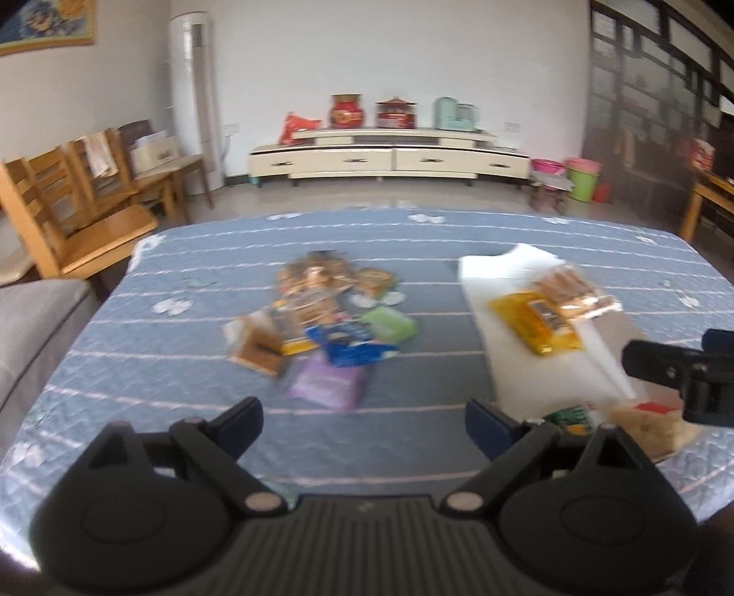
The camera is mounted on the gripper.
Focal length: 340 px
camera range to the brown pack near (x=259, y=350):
0.31 m
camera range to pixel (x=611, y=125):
2.33 m
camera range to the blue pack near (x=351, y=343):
0.28 m
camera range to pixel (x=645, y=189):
2.33 m
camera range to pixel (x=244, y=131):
2.51 m
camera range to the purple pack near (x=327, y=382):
0.29 m
